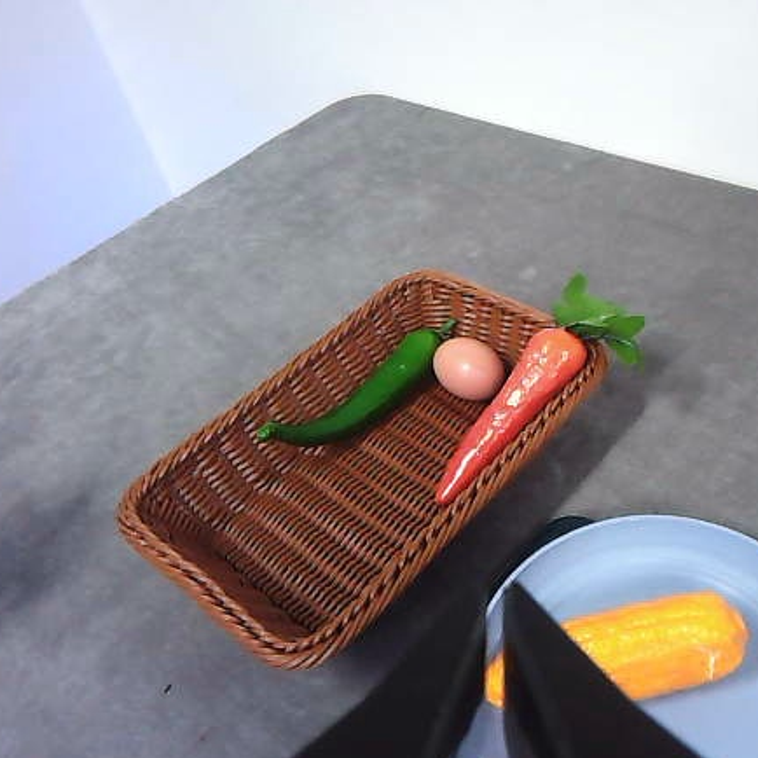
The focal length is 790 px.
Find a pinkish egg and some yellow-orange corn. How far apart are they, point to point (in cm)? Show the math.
Pinkish egg: pixel (468, 367), depth ≈ 54.8 cm
Yellow-orange corn: pixel (661, 641), depth ≈ 39.0 cm
Offset across the image ≈ 17.6 cm
Depth offset = 54.8 - 39.0 = 15.8 cm
Straight-line distance = sqrt(offset across the image^2 + depth offset^2) = sqrt(17.6^2 + 15.8^2) = 23.7 cm
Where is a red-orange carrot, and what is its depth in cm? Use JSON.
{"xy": [509, 409], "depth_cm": 49.6}
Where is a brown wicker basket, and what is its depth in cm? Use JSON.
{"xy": [266, 526], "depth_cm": 52.7}
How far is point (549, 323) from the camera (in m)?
0.533
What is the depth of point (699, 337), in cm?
61.0
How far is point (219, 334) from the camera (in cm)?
69.6
